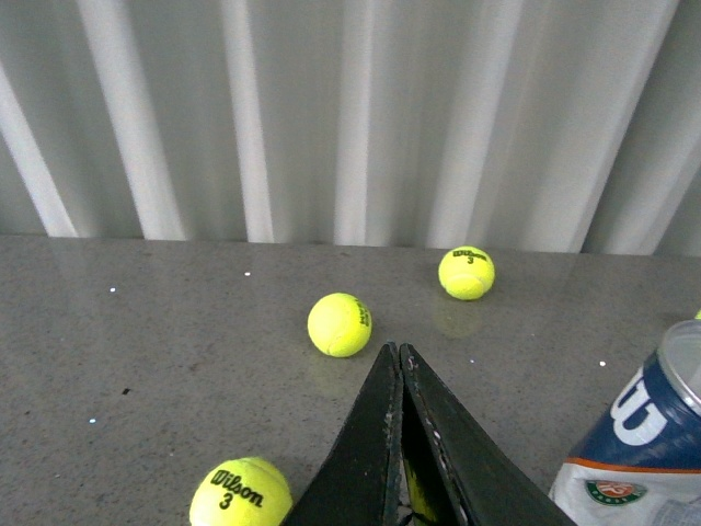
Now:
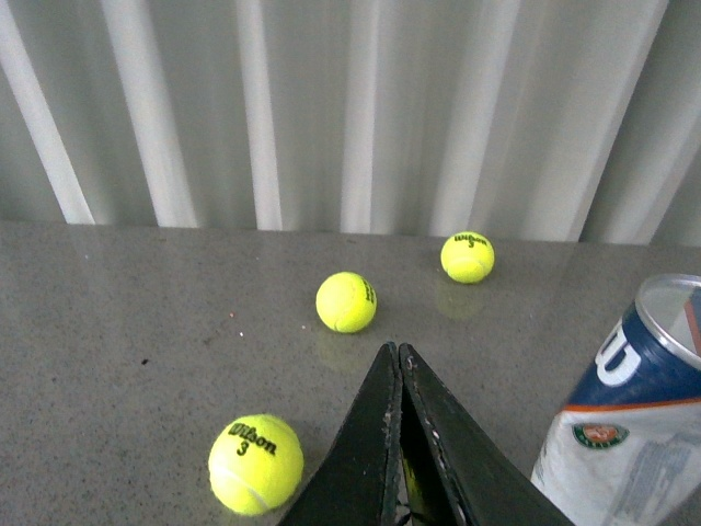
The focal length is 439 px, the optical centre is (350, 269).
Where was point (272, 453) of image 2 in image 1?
[258, 505]
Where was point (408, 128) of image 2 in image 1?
[403, 137]
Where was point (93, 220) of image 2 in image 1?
[75, 233]
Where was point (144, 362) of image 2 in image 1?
[125, 391]
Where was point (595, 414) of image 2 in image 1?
[611, 472]
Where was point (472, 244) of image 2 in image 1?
[471, 260]
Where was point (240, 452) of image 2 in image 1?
[223, 505]
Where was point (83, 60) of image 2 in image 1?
[61, 67]
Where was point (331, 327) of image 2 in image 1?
[324, 351]
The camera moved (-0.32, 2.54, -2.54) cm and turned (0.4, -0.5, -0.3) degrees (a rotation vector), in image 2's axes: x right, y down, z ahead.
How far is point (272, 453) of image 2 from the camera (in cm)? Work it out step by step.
Same point in image 1: (258, 505)
Lens distortion: small
Corrected for the turn = (258, 505) rotated by (-0.4, 0.5, 0.3) degrees = (260, 508)
Disparity in y = 508 - 453 = 55 px
Pixels from centre = 508 - 269 = 239 px
Depth = (focal length * move down - pixels from centre * move ahead) / disparity = (439 * 2.54 - 239 * (-2.54)) / 55 = (1115.06 - (-607.06)) / 55 = 1722.12 / 55 = 31.3 cm
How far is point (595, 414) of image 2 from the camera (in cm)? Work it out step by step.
Same point in image 1: (611, 472)
Lens distortion: small
Corrected for the turn = (611, 472) rotated by (-0.4, 0.5, 0.3) degrees = (616, 478)
Disparity in y = 478 - 414 = 64 px
Pixels from centre = 478 - 269 = 209 px
Depth = (focal length * move down - pixels from centre * move ahead) / disparity = (439 * 2.54 - 209 * (-2.54)) / 64 = (1115.06 - (-530.86)) / 64 = 1645.92 / 64 = 25.7 cm
